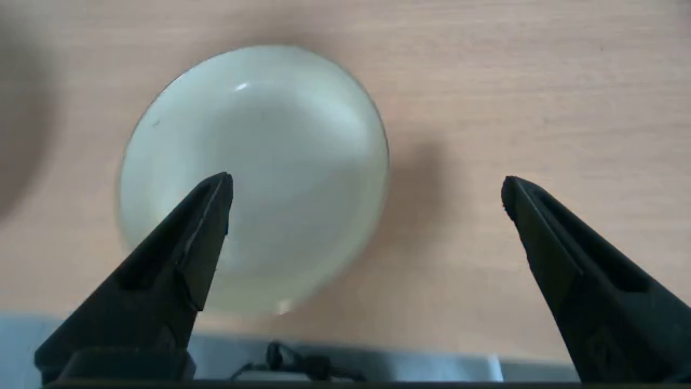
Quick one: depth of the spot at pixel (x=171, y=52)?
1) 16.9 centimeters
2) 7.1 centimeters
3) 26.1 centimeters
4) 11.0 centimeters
3) 26.1 centimeters
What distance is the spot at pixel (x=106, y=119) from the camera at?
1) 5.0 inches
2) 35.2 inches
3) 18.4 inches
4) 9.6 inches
4) 9.6 inches
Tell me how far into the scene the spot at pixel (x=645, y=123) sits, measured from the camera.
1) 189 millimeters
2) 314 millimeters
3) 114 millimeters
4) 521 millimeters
1) 189 millimeters
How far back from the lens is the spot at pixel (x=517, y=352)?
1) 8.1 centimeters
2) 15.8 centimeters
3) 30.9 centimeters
2) 15.8 centimeters
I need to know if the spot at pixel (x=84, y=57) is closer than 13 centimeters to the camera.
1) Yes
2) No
2) No
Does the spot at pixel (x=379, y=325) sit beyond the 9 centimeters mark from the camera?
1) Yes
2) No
1) Yes
